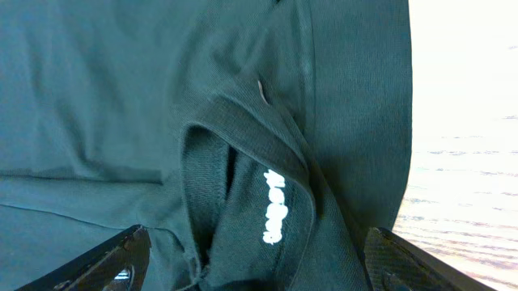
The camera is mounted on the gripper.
The gripper tips — how far from the fabric at pixel x=146, y=137?
A: 15.6 cm
B: 10.9 cm
C: 7.6 cm
D: 5.3 cm
A: 15.6 cm
